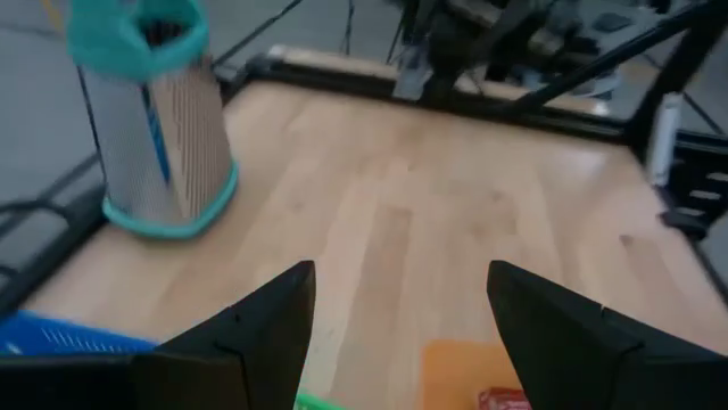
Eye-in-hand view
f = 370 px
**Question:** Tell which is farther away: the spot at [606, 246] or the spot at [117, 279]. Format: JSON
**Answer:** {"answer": "spot at [606, 246]"}

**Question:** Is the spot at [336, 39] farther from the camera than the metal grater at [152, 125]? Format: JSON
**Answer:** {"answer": true}

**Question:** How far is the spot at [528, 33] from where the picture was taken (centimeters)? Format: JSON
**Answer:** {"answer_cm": 32.3}

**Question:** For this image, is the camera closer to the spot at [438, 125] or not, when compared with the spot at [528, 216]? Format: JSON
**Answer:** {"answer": false}

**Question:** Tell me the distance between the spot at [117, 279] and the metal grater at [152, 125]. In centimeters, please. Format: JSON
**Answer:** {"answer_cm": 17.0}

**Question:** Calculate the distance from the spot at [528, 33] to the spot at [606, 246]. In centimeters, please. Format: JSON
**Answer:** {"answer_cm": 30.8}

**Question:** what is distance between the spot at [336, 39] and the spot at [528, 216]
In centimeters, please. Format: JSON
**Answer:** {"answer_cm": 302.4}

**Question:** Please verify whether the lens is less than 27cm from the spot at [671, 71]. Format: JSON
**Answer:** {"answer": false}

